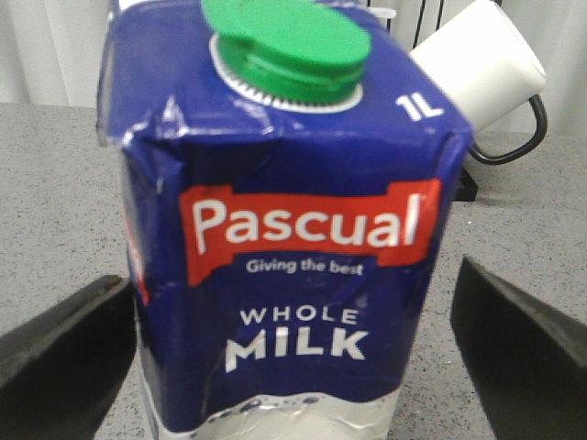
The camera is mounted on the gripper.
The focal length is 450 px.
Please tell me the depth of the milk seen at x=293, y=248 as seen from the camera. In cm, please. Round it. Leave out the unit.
10
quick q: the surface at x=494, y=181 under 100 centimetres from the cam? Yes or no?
yes
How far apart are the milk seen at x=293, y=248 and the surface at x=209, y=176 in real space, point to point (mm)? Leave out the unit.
25
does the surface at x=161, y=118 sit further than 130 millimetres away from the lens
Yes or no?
no
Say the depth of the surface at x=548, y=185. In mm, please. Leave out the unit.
458
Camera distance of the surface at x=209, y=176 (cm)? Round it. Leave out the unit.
8
